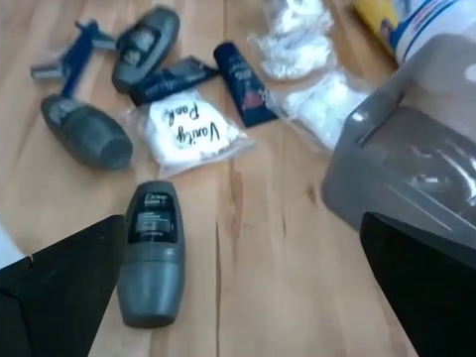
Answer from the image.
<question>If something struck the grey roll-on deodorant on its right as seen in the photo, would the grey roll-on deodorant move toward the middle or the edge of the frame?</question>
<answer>the edge</answer>
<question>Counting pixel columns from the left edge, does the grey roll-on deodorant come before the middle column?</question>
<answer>yes</answer>
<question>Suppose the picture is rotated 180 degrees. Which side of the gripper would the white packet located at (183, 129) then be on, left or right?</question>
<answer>right</answer>
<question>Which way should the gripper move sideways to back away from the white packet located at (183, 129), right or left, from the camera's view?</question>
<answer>right</answer>
